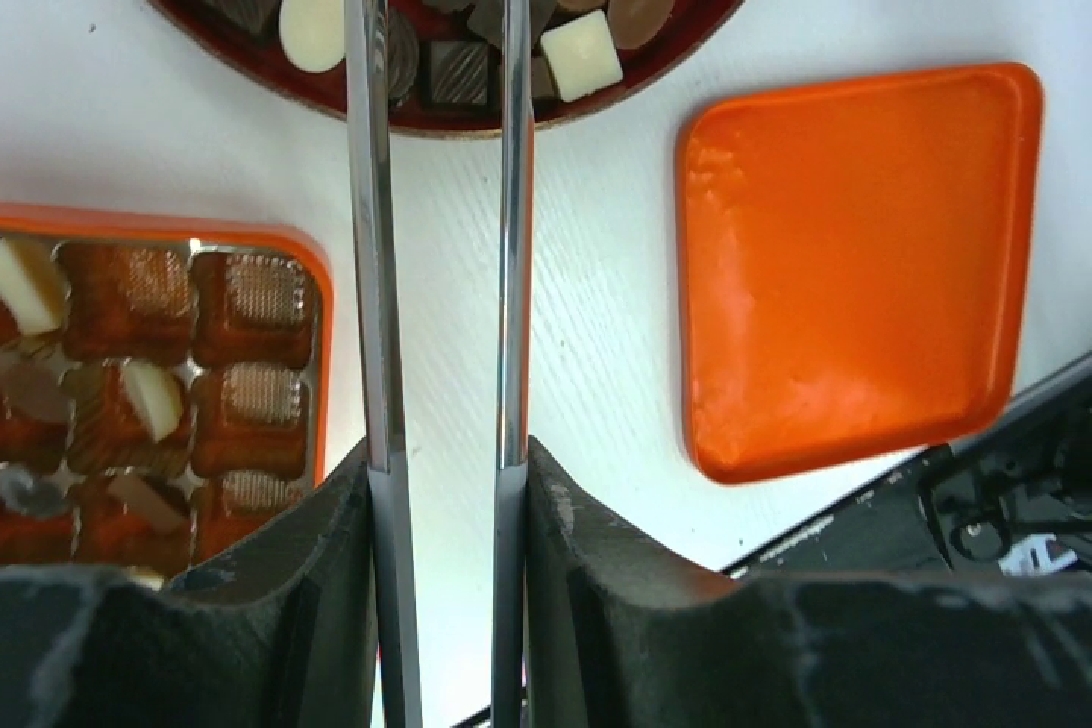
<question>How wide is the chocolate at (x=455, y=56) from the gripper's point of view? Report lengths in millimeters. No need to be exact. Spell it out.</question>
<answer>twenty-four millimetres</answer>
<question>Find which of the chocolate at (x=455, y=56) and the orange lid at (x=857, y=181) lies farther from the camera.</question>
<answer>the orange lid</answer>
